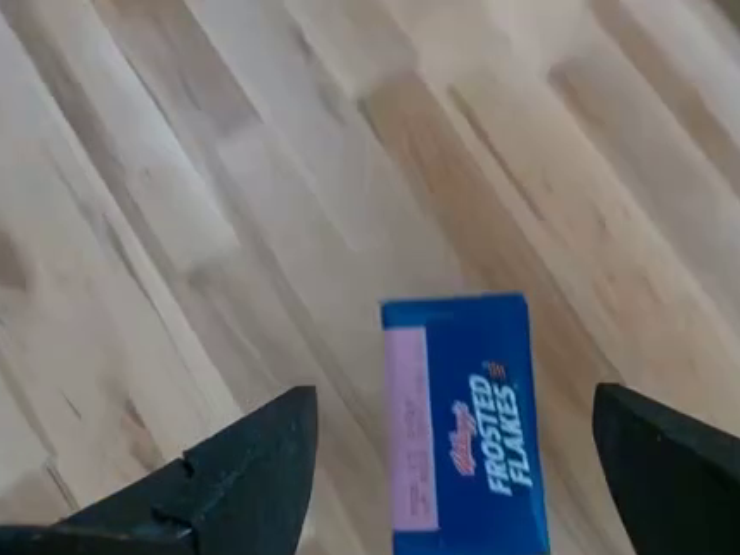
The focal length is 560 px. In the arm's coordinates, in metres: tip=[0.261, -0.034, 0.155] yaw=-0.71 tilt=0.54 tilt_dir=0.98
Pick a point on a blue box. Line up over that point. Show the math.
Blue box: at (456, 426)
Going straight down, the gripper lands at: (460, 407)
Offset right in the picture: about -0.001 m
Offset up in the picture: about -0.005 m
Picture right, in the arm's axes = (cos(yaw), sin(yaw)) = (cos(-0.71), sin(-0.71)) = (0.758, -0.652)
Picture up, in the arm's axes = (-sin(yaw), cos(yaw)) = (0.652, 0.758)
Move = offset right * picture right + offset up * picture up = -0.001 * (0.758, -0.652) + (-0.005) * (0.652, 0.758) = (-0.004, -0.003) m
New position = tip + move = (0.261, -0.034) + (-0.004, -0.003) = (0.257, -0.037) m
Length of the move = sqrt((-0.004)^2 + (-0.003)^2) = 0.005 m
Lined up already (within 0.02 m)? 0.005 < 0.02, so yes
